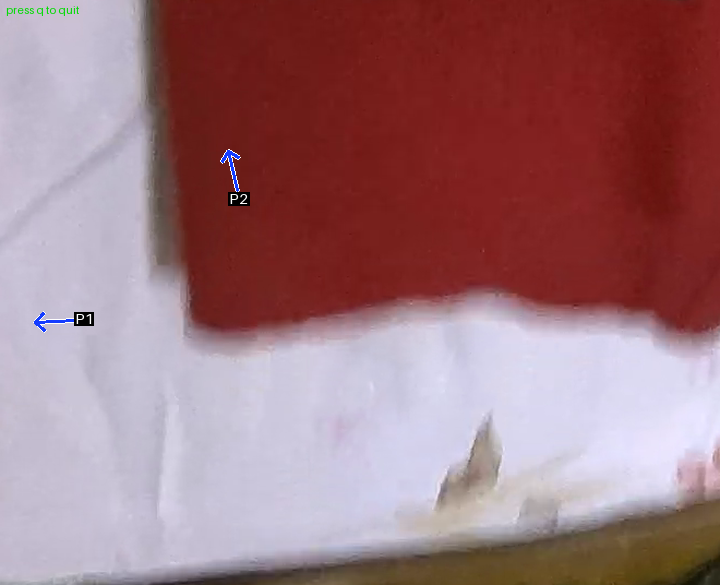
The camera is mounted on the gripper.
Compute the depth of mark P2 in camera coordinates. 0.194 meters
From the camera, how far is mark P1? 0.258 meters
